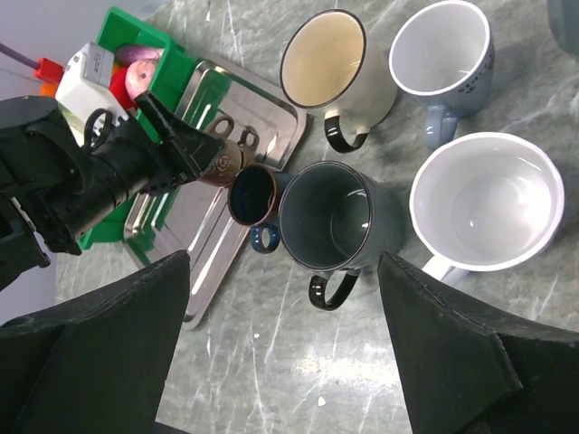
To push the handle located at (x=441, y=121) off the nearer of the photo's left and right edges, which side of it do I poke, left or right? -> left
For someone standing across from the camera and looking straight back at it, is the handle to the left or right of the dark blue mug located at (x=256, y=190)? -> left
